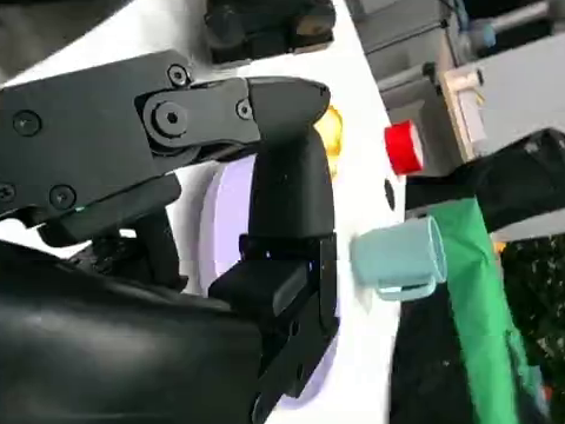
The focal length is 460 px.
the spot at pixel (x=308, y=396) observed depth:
34cm
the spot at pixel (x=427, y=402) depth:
87cm
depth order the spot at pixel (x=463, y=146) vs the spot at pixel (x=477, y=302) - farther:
The spot at pixel (x=463, y=146)
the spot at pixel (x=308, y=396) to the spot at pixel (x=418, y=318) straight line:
72cm
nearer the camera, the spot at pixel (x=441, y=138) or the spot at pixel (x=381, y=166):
The spot at pixel (x=381, y=166)
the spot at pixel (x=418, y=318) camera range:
99cm
